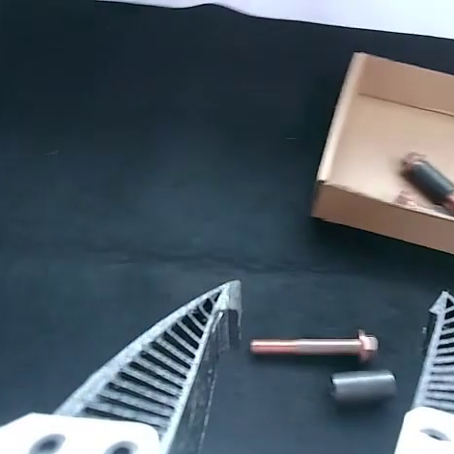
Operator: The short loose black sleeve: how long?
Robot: Best guess, 1.4 inches.
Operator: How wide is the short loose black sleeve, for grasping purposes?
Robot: Probably around 0.6 inches.
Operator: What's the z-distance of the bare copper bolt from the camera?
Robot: It's roughly 10.2 inches from the lens.
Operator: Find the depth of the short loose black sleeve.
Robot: Approximately 9.5 inches.
